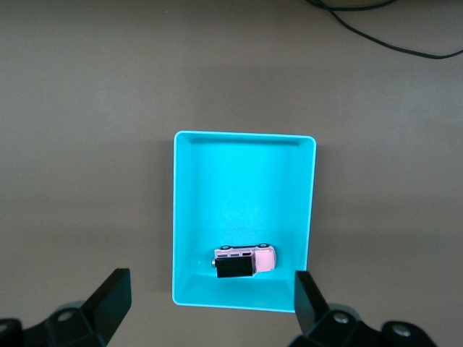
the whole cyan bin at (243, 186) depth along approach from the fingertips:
41.7cm.
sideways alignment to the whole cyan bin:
3.6cm to the right.
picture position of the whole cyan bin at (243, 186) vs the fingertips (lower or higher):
Higher.
